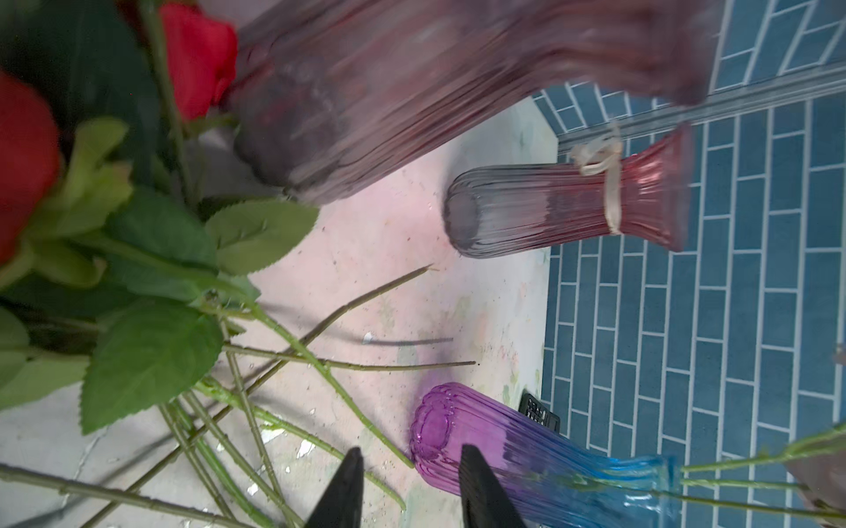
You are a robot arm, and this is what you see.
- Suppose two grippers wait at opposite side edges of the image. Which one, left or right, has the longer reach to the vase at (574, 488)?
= left
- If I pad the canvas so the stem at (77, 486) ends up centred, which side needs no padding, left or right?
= right
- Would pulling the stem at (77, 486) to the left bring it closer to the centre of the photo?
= no
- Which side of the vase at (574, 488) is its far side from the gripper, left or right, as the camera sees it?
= right
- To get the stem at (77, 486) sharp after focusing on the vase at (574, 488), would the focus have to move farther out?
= no
